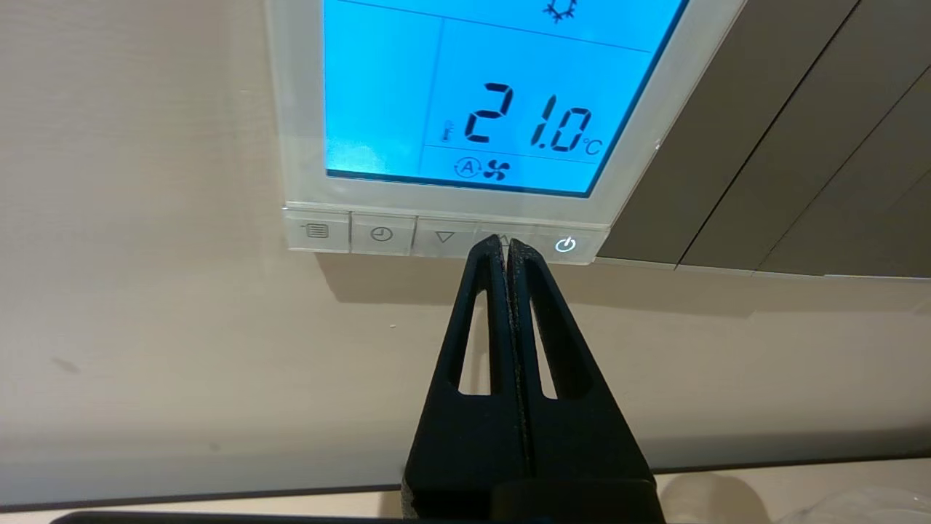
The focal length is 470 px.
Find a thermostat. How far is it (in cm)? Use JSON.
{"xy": [476, 111], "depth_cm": 10.1}
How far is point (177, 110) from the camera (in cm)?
10.9
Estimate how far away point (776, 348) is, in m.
0.234
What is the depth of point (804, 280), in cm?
19.1
